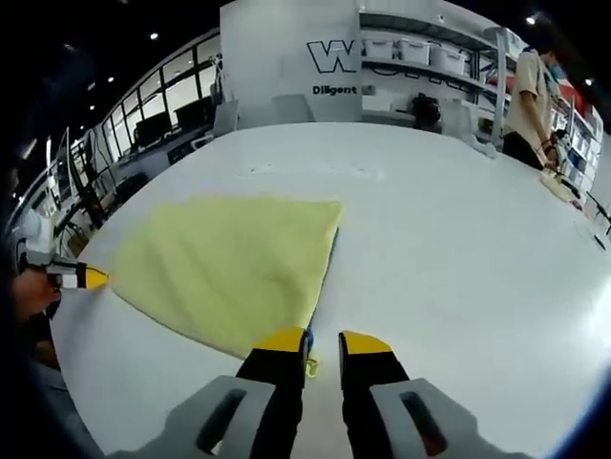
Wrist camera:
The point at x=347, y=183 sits 13.0 in from the camera.
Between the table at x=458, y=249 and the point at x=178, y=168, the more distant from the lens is the point at x=178, y=168.
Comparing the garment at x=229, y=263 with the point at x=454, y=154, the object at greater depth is the point at x=454, y=154.
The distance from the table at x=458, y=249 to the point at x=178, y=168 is 31.1 in.
